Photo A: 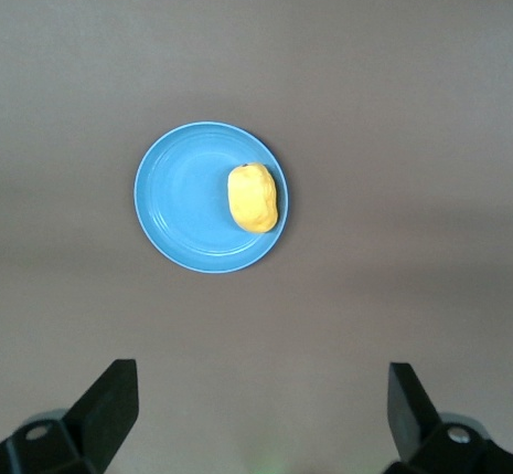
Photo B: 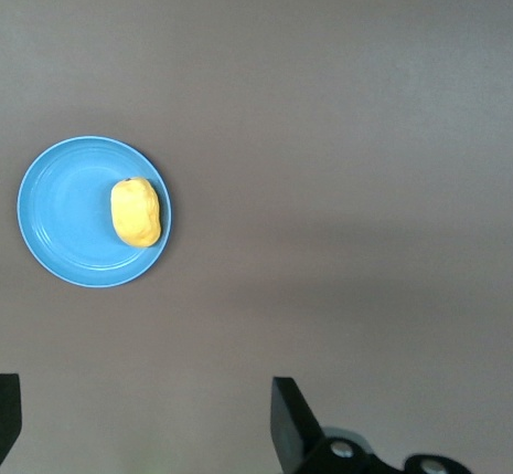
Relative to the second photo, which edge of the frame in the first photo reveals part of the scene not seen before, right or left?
Left
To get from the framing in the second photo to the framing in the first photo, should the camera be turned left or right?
Left
